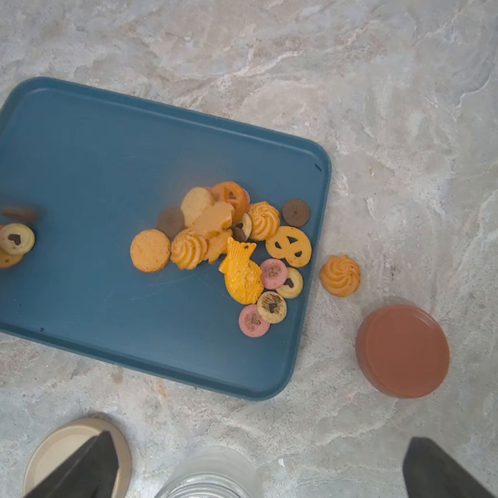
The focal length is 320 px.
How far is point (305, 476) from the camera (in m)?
0.287
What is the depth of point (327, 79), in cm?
40.2
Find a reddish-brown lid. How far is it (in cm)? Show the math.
Position in the image: (402, 351)
Opposite edges: (359, 364), (446, 339)
Apparent size = sqrt((446 - 359)^2 + (364 - 339)^2) = 91 px
Real size: about 8.8 cm
Distance from the camera = focal length * real size / apparent size = 320 * 8.8 / 91 = 30.9 cm
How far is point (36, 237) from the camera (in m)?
0.335
